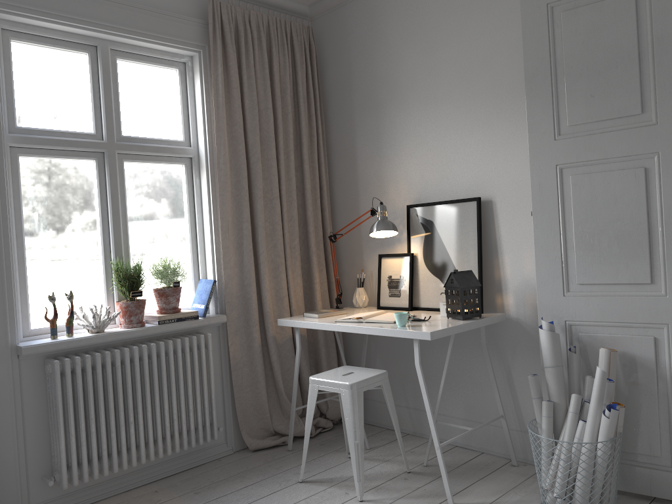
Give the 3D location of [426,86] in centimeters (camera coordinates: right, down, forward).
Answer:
(52, -94, 334)

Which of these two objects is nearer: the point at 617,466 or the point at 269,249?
the point at 617,466

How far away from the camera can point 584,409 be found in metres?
2.49

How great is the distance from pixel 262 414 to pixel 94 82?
2078 mm

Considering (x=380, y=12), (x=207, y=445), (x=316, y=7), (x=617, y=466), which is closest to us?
(x=617, y=466)

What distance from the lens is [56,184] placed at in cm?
293

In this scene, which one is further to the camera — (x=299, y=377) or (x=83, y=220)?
(x=299, y=377)

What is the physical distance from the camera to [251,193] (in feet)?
11.4

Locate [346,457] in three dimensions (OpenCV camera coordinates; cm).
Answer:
(6, 116, 325)

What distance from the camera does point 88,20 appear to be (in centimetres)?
293

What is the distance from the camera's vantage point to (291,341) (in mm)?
3585

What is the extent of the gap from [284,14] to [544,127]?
200 cm

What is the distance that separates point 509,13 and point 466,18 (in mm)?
255

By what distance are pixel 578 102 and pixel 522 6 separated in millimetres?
544

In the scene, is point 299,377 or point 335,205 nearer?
point 299,377

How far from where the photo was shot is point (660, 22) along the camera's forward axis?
2393 mm

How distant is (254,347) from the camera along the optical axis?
3.42m

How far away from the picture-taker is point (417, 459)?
124 inches

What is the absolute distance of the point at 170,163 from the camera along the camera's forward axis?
3.35 m

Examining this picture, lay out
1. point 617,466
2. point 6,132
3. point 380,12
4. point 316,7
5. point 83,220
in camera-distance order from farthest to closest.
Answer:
point 316,7 → point 380,12 → point 83,220 → point 6,132 → point 617,466

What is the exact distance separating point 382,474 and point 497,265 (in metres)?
1.23

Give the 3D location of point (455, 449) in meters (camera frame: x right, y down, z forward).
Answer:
(0.67, 1.12, 3.25)

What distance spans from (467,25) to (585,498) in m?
2.36
